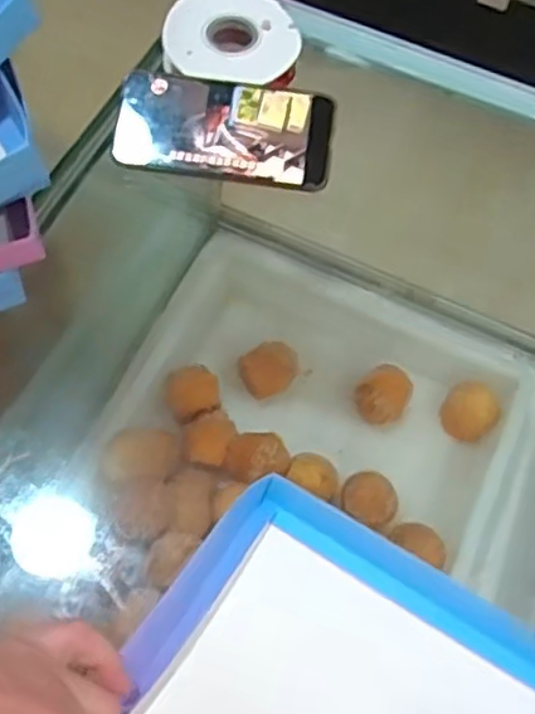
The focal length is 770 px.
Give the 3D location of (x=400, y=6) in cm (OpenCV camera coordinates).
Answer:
(31.2, -82.1, 181.5)

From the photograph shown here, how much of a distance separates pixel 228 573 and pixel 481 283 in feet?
4.573

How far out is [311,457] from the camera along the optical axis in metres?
0.792

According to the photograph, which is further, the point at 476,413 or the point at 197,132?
the point at 476,413

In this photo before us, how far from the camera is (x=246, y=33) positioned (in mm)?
612

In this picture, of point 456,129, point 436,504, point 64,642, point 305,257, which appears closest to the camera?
point 64,642

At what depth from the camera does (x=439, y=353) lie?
87.9 cm

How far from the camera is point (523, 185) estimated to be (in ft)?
5.349

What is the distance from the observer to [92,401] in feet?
2.763

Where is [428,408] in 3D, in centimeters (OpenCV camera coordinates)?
(17.9, 5.7, 87.5)

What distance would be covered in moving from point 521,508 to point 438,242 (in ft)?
3.297

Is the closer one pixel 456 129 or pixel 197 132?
pixel 197 132

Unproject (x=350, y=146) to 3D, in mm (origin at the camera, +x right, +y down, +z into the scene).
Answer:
(186, -472, 1739)

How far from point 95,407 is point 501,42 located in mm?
1376

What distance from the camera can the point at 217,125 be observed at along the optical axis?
57.4 centimetres

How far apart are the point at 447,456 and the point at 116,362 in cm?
37.7

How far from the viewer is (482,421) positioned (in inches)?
33.16

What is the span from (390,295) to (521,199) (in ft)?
2.800

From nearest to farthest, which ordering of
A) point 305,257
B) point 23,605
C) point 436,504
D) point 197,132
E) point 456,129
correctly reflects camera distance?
point 23,605, point 197,132, point 436,504, point 305,257, point 456,129

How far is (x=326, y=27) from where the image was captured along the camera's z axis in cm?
63.7

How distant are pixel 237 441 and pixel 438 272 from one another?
1079 millimetres

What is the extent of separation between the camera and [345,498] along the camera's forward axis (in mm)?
783

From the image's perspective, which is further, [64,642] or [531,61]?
[531,61]
